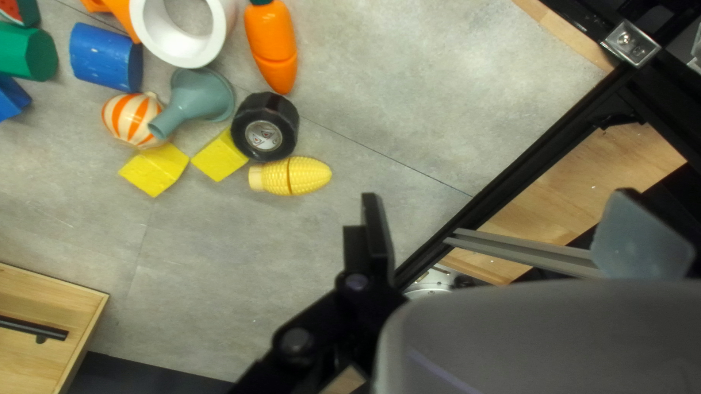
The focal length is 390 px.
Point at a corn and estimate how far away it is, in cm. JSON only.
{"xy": [289, 177], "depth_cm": 36.2}
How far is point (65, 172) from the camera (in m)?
0.41
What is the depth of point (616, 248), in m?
0.14
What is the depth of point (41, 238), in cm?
48.1
